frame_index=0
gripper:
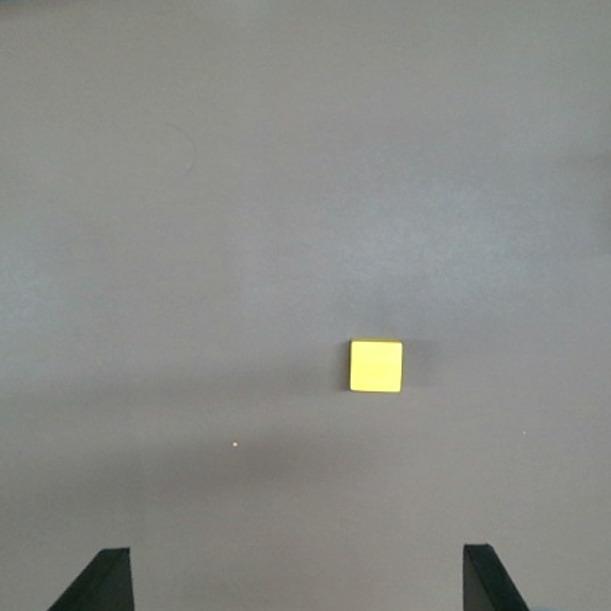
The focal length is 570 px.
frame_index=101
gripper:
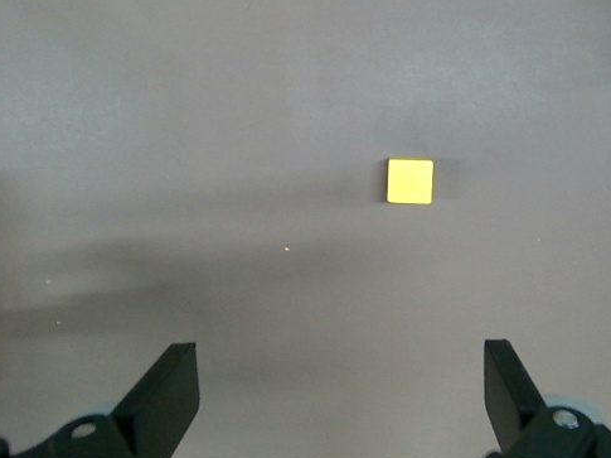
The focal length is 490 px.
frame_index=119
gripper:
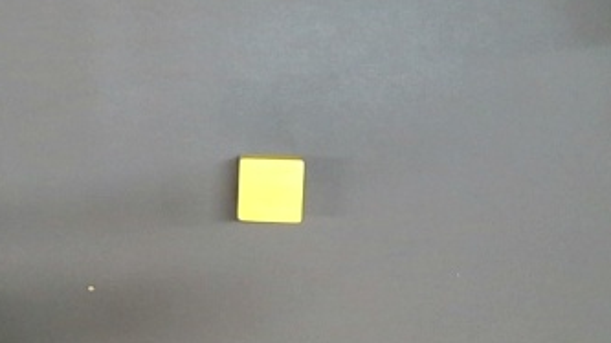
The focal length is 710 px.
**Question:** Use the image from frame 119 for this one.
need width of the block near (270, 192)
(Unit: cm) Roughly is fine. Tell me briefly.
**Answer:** It measures about 5 cm.

